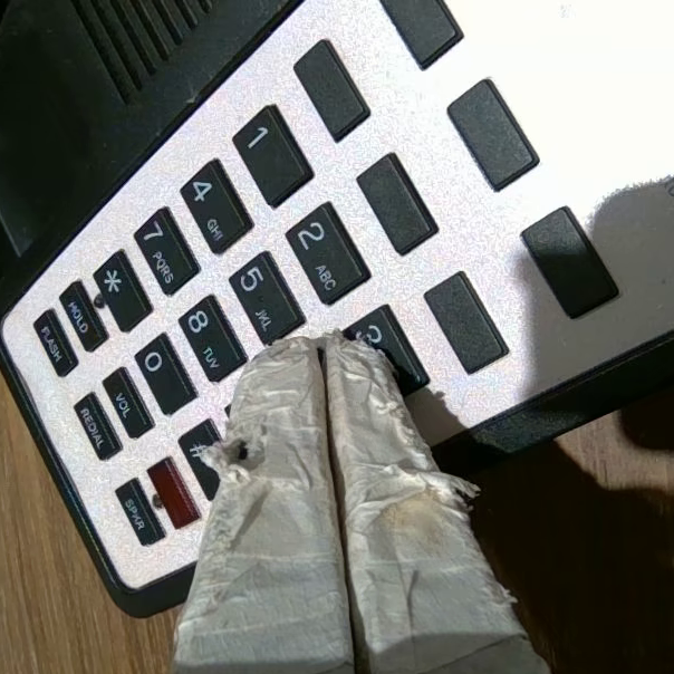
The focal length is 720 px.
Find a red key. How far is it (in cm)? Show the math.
Location: (162, 472)
Edge pixels: (157, 463), (188, 523)
Size in the image = sqrt((188 - 157)^2 + (523 - 463)^2) = 68 px
Actual size: about 1.5 cm
Depth = focal length * actual size / size in the image = 720 * 1.5 / 68 = 15.9 cm
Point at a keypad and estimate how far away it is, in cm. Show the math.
Location: (321, 243)
Edge pixels: (306, 218), (347, 291)
Size in the image = sqrt((347 - 306)^2 + (291 - 218)^2) = 84 px
Actual size: about 1.4 cm
Depth = focal length * actual size / size in the image = 720 * 1.4 / 84 = 12.0 cm
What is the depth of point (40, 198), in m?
0.171
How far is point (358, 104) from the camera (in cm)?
11.3
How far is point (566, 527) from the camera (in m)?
0.155
